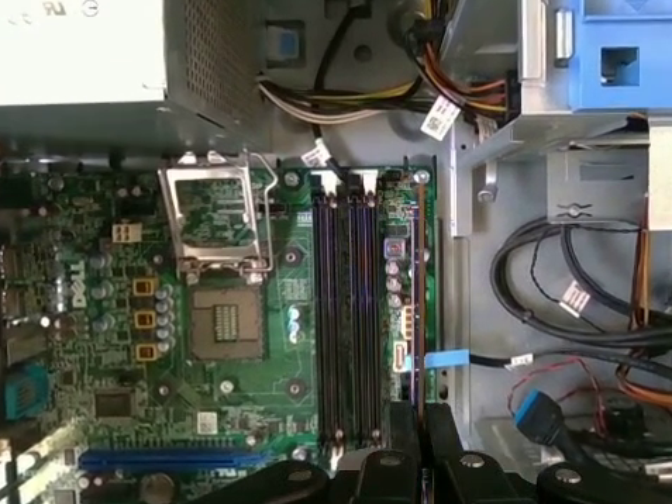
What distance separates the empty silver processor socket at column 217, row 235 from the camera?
The distance between the camera and the empty silver processor socket at column 217, row 235 comes out to 12.4 inches.
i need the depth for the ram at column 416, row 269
From the lens, the ram at column 416, row 269 is about 11.9 inches away.
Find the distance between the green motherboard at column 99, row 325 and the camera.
From the lens, the green motherboard at column 99, row 325 is about 12.5 inches away.
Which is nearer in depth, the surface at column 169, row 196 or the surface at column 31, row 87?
Weighing the surface at column 169, row 196 against the surface at column 31, row 87 for camera distance, the nearer is the surface at column 31, row 87.
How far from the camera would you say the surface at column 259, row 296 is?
The estimated depth of the surface at column 259, row 296 from the camera is 12.4 inches.
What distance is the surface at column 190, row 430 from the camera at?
The surface at column 190, row 430 has a depth from the camera of 12.9 inches.
